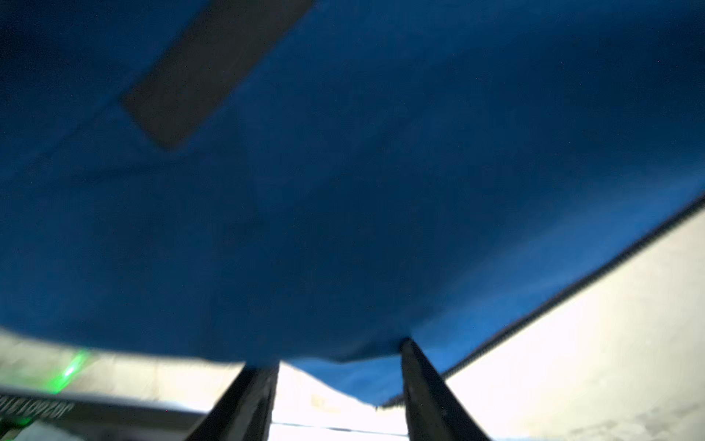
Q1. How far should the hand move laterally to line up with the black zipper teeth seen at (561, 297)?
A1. Right by 100mm.

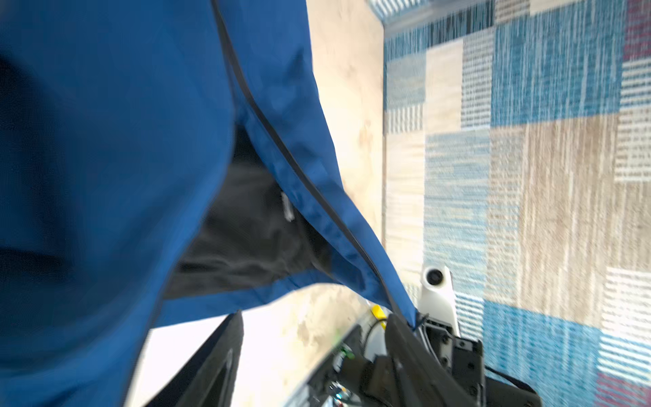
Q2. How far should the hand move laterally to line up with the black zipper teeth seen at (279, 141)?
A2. Left by 32mm.

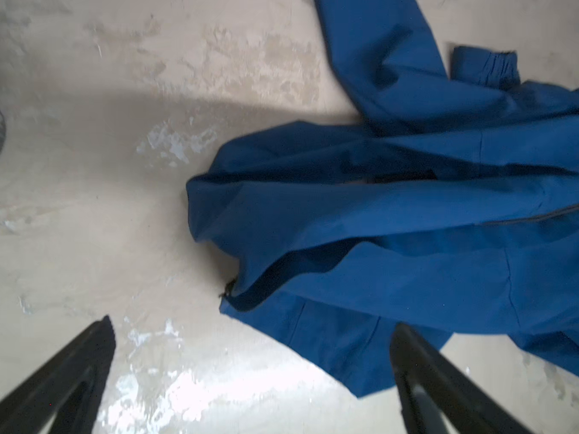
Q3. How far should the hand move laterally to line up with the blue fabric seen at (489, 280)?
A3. Right by 204mm.

